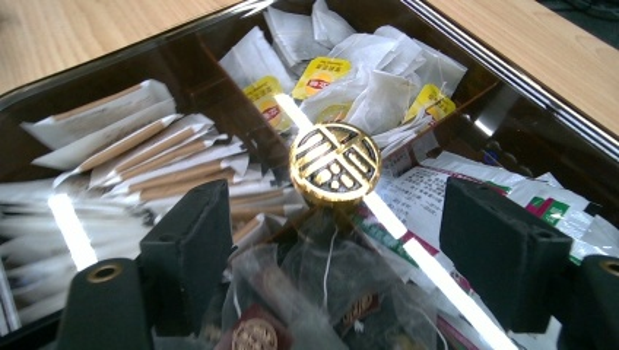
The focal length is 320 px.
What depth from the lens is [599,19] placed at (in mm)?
1337

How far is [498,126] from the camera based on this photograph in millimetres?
189

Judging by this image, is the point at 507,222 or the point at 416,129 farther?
the point at 416,129

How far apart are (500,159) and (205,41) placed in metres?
0.195

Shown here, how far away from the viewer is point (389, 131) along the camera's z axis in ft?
0.523

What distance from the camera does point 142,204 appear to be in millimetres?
138

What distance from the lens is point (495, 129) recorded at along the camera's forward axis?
0.626ft

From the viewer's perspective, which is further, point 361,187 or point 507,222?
point 361,187

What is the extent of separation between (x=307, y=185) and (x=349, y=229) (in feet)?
0.119

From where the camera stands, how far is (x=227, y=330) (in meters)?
0.111

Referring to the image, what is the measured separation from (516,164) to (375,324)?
0.468 feet

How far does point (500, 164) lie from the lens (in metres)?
0.200

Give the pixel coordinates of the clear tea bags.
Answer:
(321, 292)

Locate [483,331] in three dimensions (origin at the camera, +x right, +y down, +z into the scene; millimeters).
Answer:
(70, 63, 125)

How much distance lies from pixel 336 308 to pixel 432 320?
1.38 inches

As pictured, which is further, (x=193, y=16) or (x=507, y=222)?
(x=193, y=16)

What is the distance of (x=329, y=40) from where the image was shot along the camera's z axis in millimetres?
204

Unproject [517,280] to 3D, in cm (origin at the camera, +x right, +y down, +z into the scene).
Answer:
(4.5, 2.3, 6.7)
